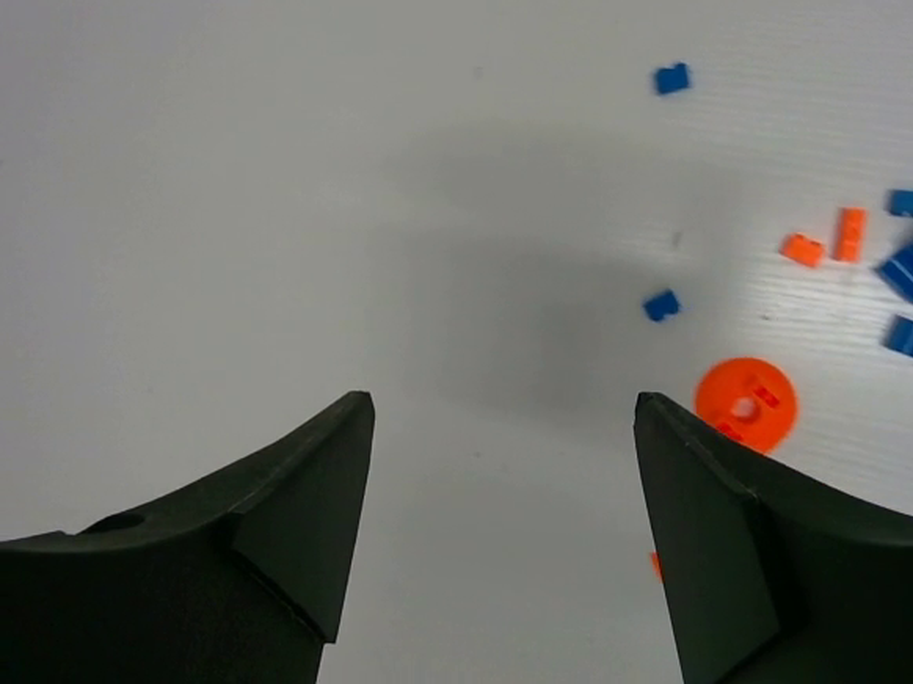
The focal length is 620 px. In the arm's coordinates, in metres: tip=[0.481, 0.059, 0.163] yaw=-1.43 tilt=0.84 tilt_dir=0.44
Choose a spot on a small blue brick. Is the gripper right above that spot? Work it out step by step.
Small blue brick: pixel (659, 305)
Where the gripper would land: (613, 336)
Gap right in the picture ≈ 0.023 m
Gap up in the picture ≈ 0.016 m
Picture right, in the arm's axes = (cos(yaw), sin(yaw)) = (cos(-1.43), sin(-1.43)) = (0.140, -0.990)
Picture up, in the arm's axes = (-sin(yaw), cos(yaw)) = (0.990, 0.140)
Move = gap right * picture right + gap up * picture up = 0.023 * (0.140, -0.990) + 0.016 * (0.990, 0.140) = (0.019, -0.021) m
New position = tip + move = (0.481, 0.059) + (0.019, -0.021) = (0.500, 0.038) m
Length of the move = sqrt(0.019^2 + (-0.021)^2) = 0.028 m
Lined up (within 0.02 m)? 0.028 >= 0.02, so no
